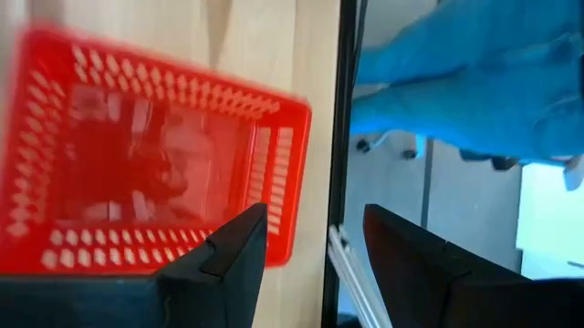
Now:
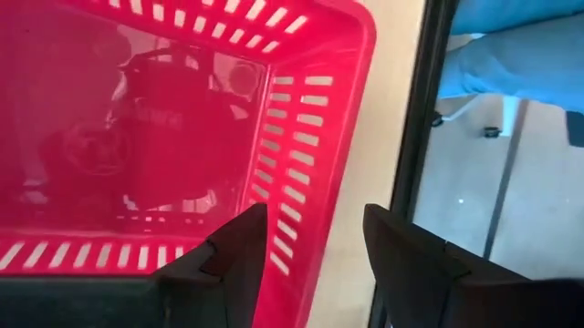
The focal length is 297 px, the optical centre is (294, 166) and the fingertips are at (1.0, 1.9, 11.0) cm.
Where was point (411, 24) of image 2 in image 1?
[329, 94]
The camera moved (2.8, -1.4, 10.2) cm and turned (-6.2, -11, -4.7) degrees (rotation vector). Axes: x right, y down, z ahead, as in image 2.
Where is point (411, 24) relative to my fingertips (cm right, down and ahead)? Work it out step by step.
Match in image 1: (329, 94)
Lens distortion: small
With the camera's turn undone = (329, 94) rotated by (6.2, 11, 4.7) degrees = (399, 61)
Parallax in y = 61 - 24 = 37 px
Pixels from centre = 61 - 166 = -105 px
Depth = (focal length * move down - pixels from centre * move ahead) / parallax = (297 * (-1.4) - (-105) * 10.2) / 37 = (-415.8 - (-1071)) / 37 = 655.2 / 37 = 17.7 cm
Right of the camera ~ 7.1 cm
Down from the camera ~ -8.6 cm
From the fingertips = (right, down, depth) - fingertips = (7.1, -8.6, 17.7) - (1.0, 1.9, 11.0) = (6.1, -10.5, 6.7) cm
If I closed now, would that point be between the fingertips? no
